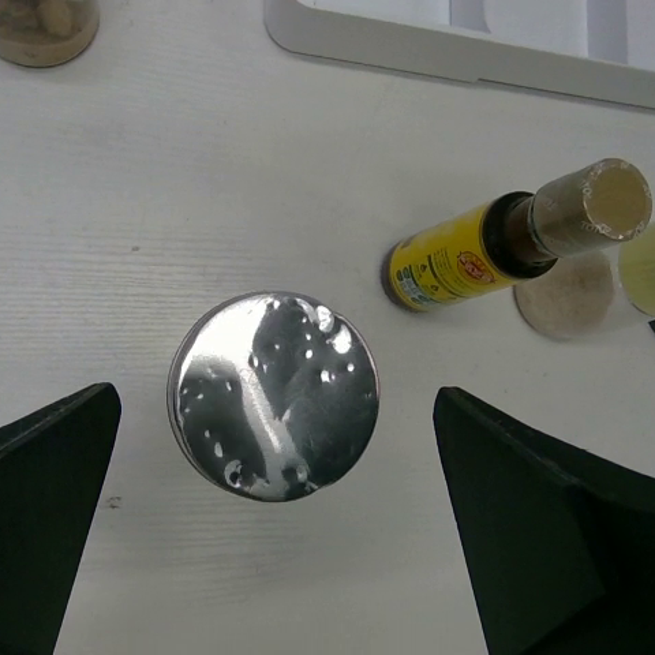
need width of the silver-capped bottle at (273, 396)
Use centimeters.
5.6

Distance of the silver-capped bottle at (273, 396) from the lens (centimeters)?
14.0

